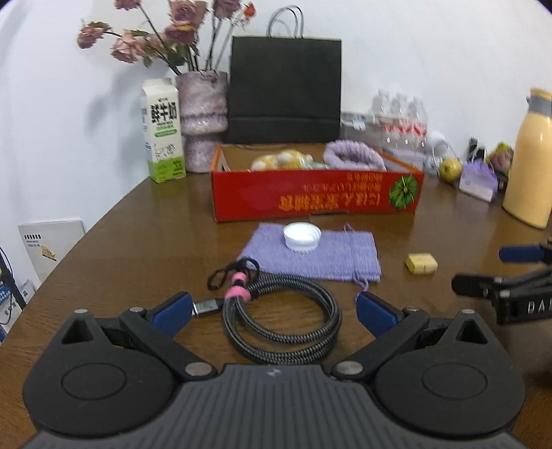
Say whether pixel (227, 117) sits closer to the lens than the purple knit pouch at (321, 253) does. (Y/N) N
